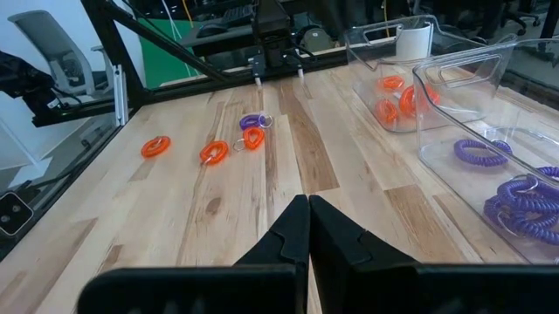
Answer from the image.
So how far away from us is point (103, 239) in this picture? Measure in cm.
around 33.5 cm
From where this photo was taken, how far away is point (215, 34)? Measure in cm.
around 108.6 cm
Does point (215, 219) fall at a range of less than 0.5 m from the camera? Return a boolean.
true
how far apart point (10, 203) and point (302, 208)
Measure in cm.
around 43.7 cm
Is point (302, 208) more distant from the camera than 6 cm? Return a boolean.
true
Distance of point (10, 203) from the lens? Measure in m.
around 0.352 m
